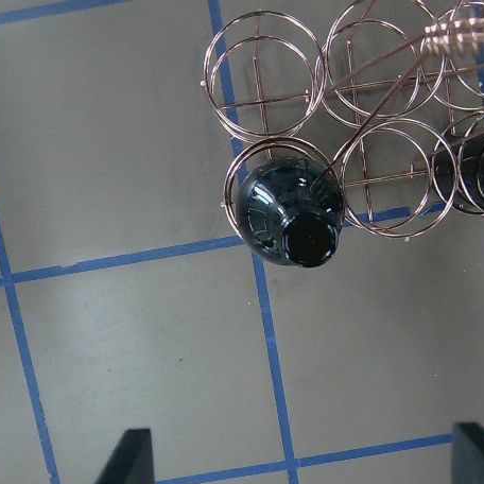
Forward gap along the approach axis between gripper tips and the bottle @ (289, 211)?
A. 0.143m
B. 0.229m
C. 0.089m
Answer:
C.
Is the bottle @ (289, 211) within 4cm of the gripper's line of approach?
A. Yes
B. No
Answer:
B.
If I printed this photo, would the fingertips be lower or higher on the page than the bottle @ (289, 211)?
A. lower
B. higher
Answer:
A.
